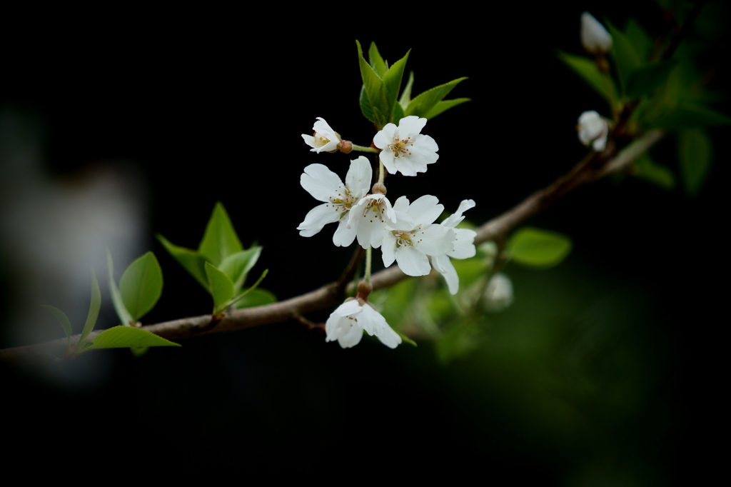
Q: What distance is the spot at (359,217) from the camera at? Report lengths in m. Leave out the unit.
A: 0.162
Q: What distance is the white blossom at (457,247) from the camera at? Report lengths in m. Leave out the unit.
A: 0.185
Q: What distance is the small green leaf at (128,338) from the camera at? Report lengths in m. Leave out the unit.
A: 0.162
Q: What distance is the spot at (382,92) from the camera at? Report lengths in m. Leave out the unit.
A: 0.170
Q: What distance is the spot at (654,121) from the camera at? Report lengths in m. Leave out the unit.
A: 0.245
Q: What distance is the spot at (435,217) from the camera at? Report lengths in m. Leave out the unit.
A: 0.166
